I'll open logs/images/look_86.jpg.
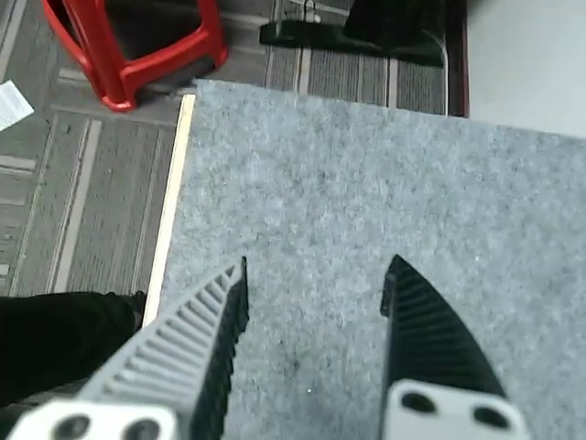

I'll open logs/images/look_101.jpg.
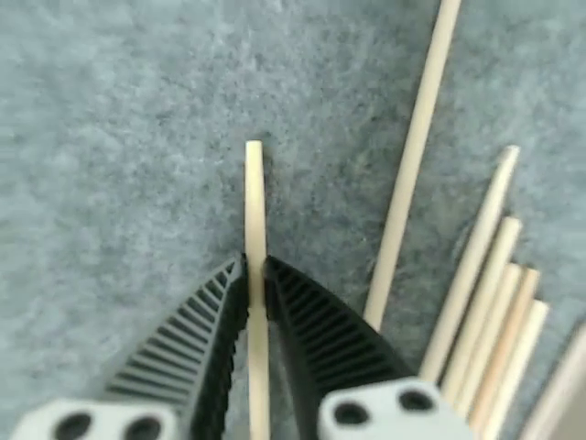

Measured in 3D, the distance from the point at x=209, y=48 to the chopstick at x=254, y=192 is 4.4 centimetres.
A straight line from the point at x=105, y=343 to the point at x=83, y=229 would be 3.4 centimetres long.
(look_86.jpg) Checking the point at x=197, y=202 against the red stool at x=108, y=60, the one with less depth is the point at x=197, y=202.
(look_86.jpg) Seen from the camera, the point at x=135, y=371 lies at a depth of 8.7 centimetres.
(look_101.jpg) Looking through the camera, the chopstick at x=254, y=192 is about 12.3 centimetres away.
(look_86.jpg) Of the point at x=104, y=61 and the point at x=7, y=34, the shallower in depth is the point at x=104, y=61.
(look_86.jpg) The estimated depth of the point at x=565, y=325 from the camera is 25.0 centimetres.
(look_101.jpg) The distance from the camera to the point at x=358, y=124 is 12.9 centimetres.
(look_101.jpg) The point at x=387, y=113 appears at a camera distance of 13.1 centimetres.
